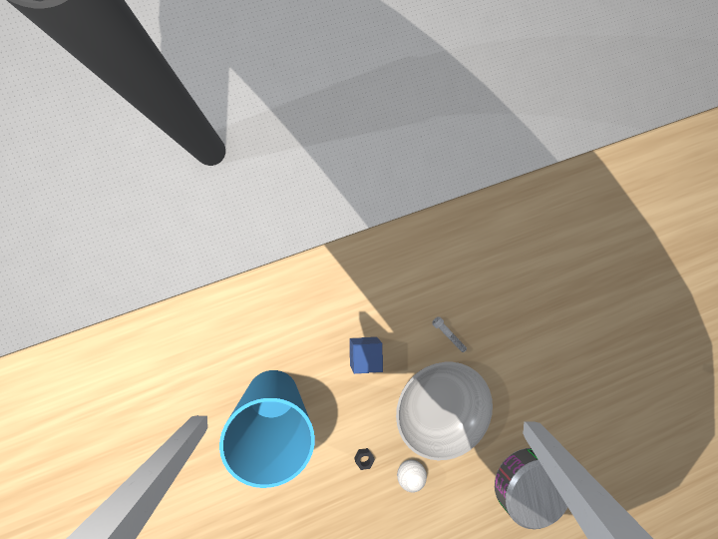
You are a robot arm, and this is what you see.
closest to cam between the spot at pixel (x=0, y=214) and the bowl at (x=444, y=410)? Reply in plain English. Closer: the bowl at (x=444, y=410)
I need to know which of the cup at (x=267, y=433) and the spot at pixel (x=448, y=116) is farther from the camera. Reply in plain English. Farther: the spot at pixel (x=448, y=116)
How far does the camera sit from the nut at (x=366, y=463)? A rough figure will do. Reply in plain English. It's about 47 centimetres away.
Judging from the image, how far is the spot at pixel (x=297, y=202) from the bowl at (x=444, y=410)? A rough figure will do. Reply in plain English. They're about 91 centimetres apart.
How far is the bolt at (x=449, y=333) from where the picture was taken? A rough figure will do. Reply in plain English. That's 47 centimetres.
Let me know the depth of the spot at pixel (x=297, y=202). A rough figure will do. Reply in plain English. Somewhere near 127 centimetres.
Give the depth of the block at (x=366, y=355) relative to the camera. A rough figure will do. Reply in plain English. About 44 centimetres from the camera.
